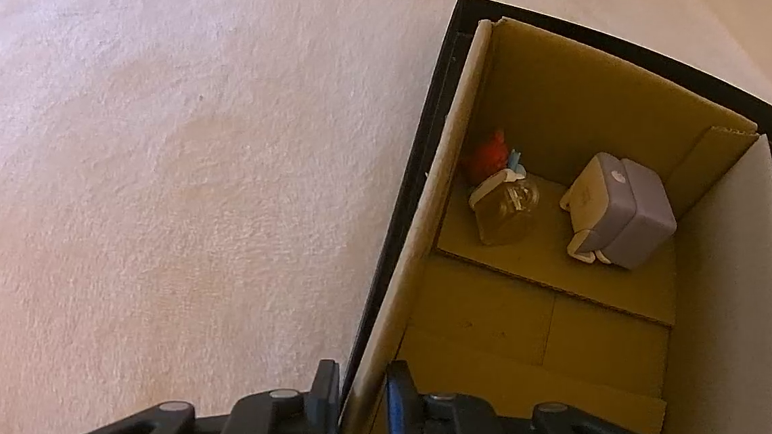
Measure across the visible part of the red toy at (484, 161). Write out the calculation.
True size ≈ 2.6 cm
Endpoints: (465, 178), (506, 144)
Apparent size = √((506 - 465)² + (178 - 144)²) = 53 px
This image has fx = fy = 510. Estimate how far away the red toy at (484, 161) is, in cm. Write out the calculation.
Depth = focal length × true size / apparent size = 510 × 2.6 / 53 = 25.0 cm
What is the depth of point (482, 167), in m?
0.24
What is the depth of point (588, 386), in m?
0.21
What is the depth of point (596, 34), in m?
0.29
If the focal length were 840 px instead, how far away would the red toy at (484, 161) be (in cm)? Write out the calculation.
Depth = focal length × true size / apparent size = 840 × 2.6 / 53 = 41.2 cm
